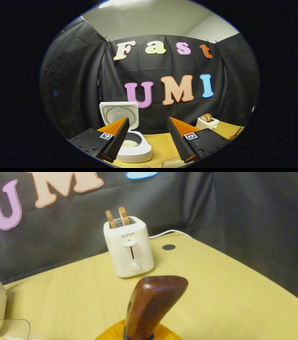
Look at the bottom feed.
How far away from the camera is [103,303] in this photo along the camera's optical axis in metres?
0.338

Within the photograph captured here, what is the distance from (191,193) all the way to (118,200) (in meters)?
0.402

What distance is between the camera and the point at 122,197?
2.132 feet

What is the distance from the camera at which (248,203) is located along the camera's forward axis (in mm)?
582

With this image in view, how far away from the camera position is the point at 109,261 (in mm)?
550

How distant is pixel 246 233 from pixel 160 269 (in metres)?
0.598

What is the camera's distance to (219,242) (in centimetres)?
87.3

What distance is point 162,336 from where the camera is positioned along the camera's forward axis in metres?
0.100

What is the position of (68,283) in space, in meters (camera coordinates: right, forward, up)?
(-0.281, 0.440, -0.107)

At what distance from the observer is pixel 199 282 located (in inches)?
14.61

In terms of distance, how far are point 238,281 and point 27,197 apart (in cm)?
96.2

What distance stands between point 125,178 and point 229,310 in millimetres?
730

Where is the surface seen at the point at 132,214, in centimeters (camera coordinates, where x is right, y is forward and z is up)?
(-7.9, 69.1, 23.8)

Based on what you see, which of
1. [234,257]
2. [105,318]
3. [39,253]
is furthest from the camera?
[234,257]

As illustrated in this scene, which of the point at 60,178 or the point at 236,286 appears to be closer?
the point at 236,286

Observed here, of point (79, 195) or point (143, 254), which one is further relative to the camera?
point (79, 195)

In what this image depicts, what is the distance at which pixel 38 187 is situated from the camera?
467 millimetres

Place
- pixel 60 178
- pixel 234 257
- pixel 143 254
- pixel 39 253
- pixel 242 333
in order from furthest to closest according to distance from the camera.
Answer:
pixel 234 257, pixel 39 253, pixel 60 178, pixel 143 254, pixel 242 333

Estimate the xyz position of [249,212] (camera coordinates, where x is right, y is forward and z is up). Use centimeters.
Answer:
(55.0, 60.2, 27.1)

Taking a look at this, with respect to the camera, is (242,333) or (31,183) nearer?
(242,333)

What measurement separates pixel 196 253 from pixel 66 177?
70.9 centimetres

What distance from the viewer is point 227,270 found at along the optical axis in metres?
0.395

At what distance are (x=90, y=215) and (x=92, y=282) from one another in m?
0.402
